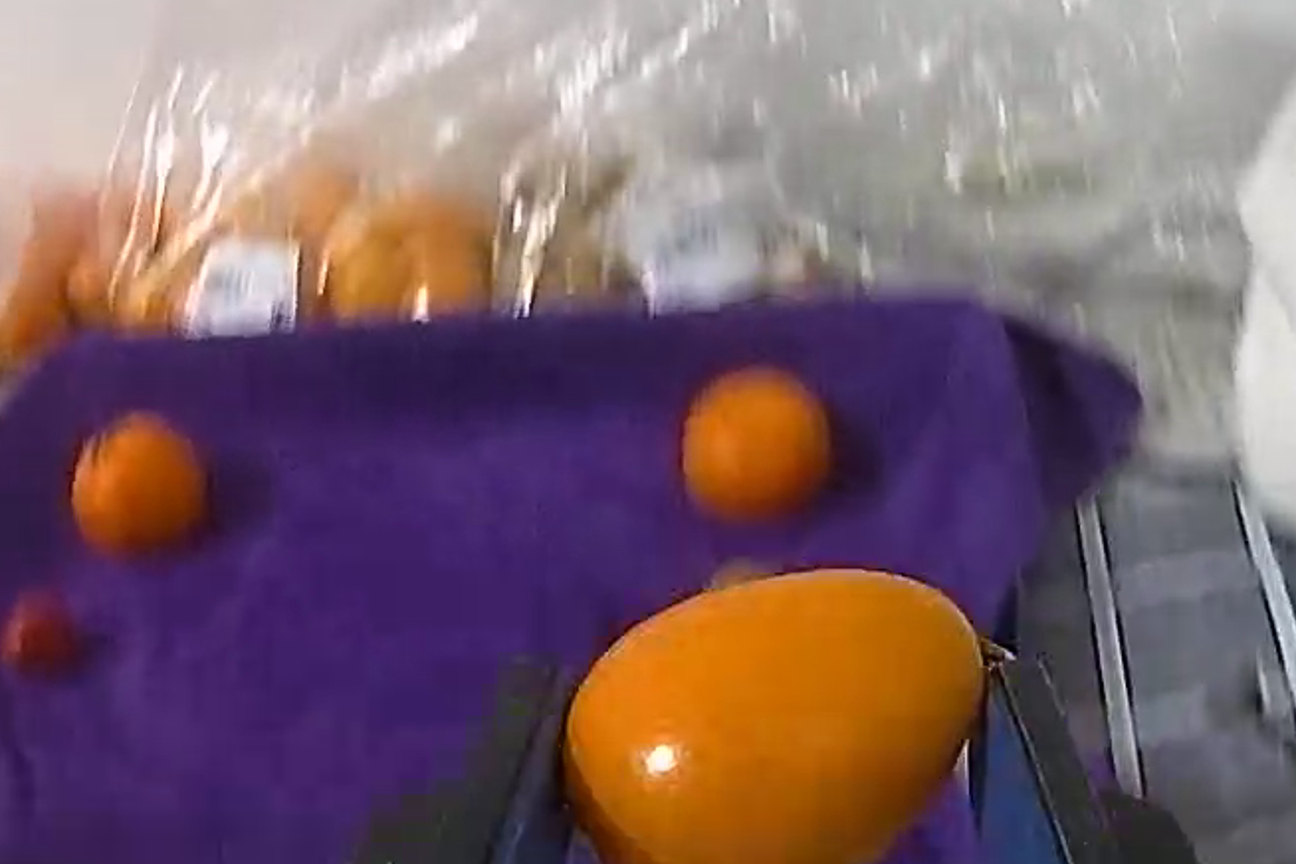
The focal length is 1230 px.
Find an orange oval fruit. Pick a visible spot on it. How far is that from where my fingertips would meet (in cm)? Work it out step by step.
Where the fingertips would meet: pixel (784, 720), depth ≈ 12.9 cm
Orange oval fruit: pixel (756, 738), depth ≈ 10.1 cm
Forward = object depth - fingertip depth = 10.1 - 12.9 = -2.8 cm
Right of the fingertips ≈ -0.3 cm
Down from the fingertips ≈ -0.6 cm
Straight-line distance = sqrt(forward^2 + right^2 + down^2) = sqrt((-2.8)^2 + (-0.3)^2 + (-0.6)^2) = 2.9 cm
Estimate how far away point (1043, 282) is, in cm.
39.3
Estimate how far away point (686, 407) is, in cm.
35.5
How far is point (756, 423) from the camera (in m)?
0.317
